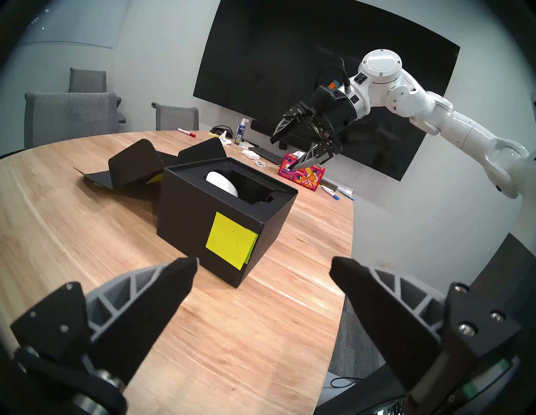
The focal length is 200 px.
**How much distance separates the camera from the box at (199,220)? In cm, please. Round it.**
Depth: 36 centimetres.

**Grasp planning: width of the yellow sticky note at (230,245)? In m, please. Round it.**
roughly 0.08 metres

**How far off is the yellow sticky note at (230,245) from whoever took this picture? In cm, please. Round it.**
36 centimetres.

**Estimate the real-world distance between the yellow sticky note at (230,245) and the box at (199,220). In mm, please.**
approx 73 millimetres

